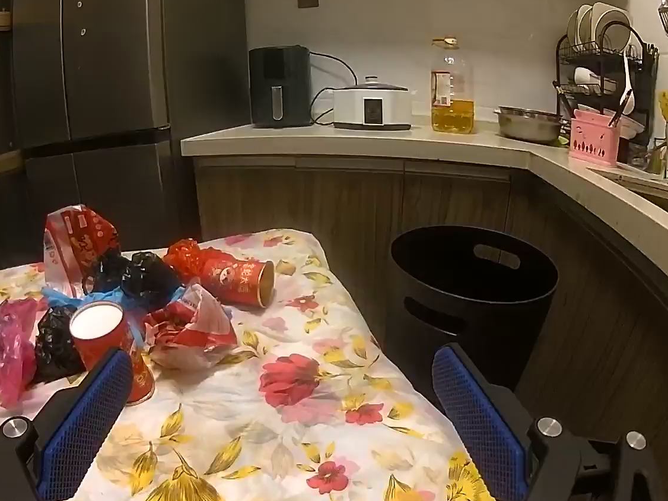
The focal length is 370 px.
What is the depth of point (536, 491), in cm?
4.3
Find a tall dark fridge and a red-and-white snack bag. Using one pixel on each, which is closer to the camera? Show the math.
Tall dark fridge: at (129, 23), depth ≈ 80.6 cm
Red-and-white snack bag: at (191, 333), depth ≈ 31.1 cm
Compare the depths: 31.1 < 80.6
Answer: red-and-white snack bag
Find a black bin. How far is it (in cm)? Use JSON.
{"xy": [478, 288], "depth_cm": 50.1}
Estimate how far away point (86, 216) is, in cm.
44.0
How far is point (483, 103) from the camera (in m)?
1.200
